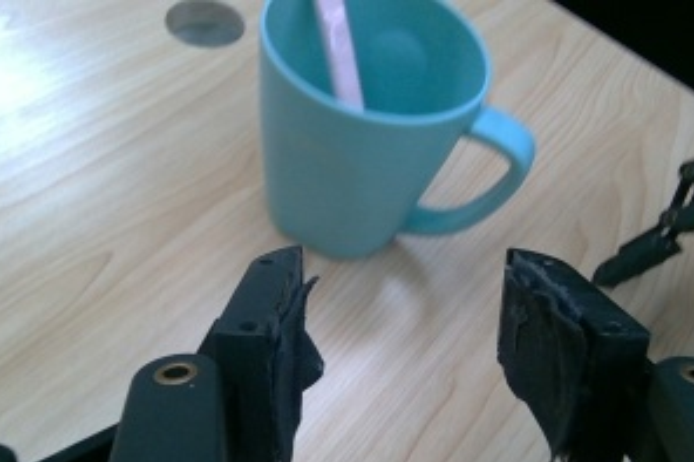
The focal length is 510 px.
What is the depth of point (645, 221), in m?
0.315
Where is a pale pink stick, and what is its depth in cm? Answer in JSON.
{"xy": [341, 78], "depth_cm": 21.0}
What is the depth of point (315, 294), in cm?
24.3
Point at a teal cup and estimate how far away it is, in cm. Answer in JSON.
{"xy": [352, 158], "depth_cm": 18.6}
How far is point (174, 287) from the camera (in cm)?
23.0
